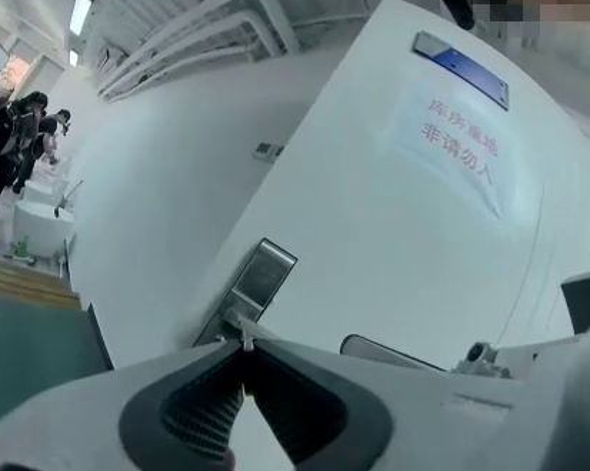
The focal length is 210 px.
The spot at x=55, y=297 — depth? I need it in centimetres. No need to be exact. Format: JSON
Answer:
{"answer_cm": 97}
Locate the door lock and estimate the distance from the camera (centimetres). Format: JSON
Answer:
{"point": [260, 289], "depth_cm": 35}
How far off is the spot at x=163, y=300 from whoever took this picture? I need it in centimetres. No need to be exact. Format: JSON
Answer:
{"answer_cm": 84}
